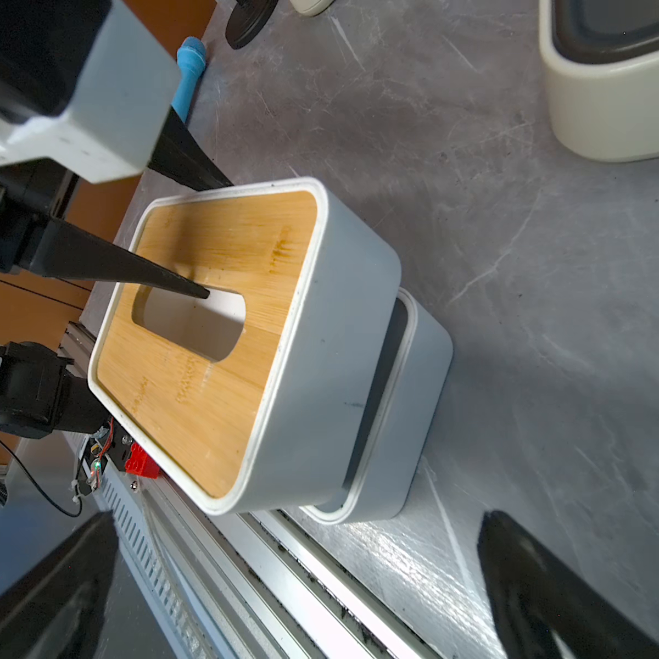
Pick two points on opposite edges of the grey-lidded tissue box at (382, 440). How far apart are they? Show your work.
Actual span ≈ 11.2 cm
Edges: (348, 522), (434, 318)
Apparent span = √((434 - 348)² + (522 - 318)²) = 221 px
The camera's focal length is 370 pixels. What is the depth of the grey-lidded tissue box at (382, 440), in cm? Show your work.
Depth = focal length · actual span / apparent span = 370 · 11.2 / 221 = 18.8 cm
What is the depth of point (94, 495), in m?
0.463
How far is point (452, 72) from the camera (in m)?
0.305
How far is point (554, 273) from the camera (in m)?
0.213
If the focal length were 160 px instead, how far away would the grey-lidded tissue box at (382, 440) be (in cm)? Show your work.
Depth = focal length · actual span / apparent span = 160 · 11.2 / 221 = 8.1 cm
